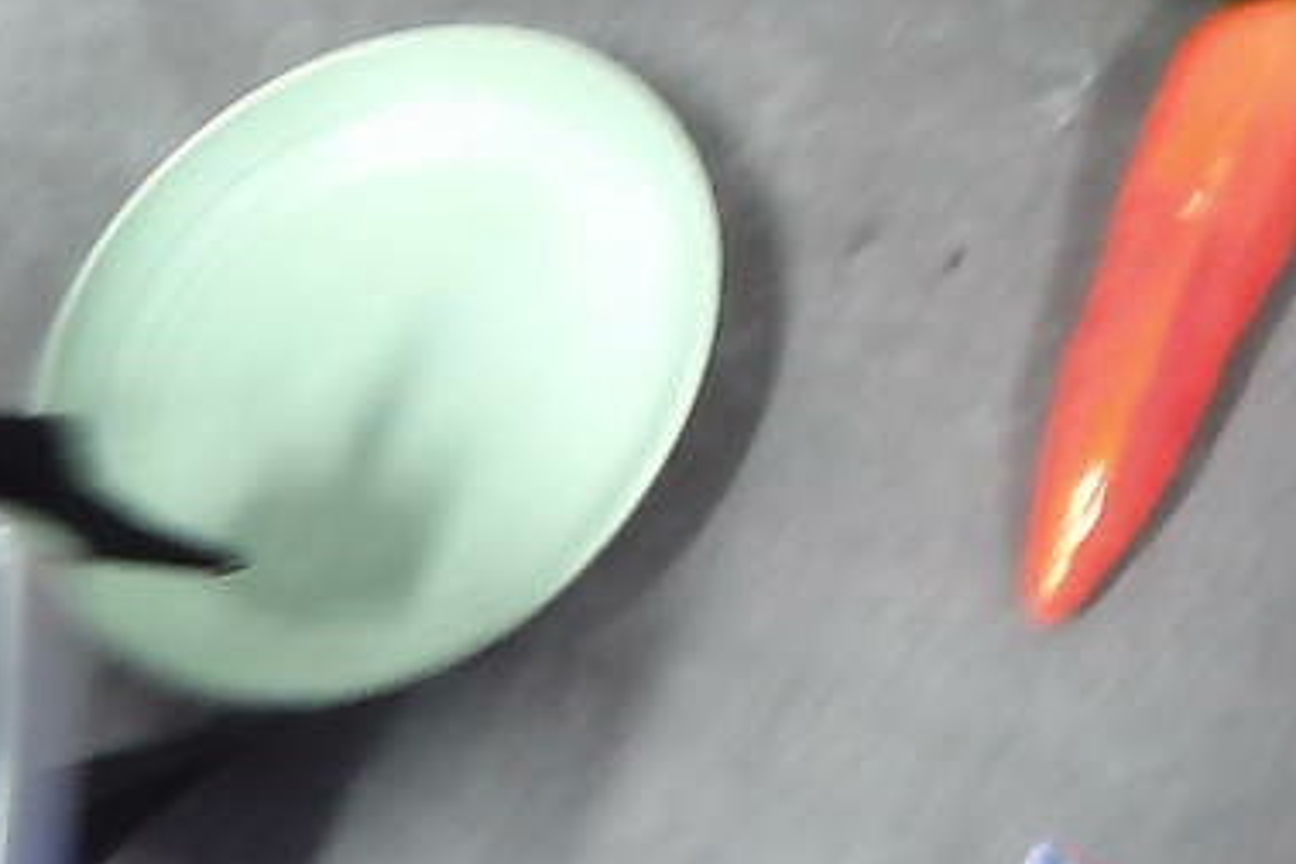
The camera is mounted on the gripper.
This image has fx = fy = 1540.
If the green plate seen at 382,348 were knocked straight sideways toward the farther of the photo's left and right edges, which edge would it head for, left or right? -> Right
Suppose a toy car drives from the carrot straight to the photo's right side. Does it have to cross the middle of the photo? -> No
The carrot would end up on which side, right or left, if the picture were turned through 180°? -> Left
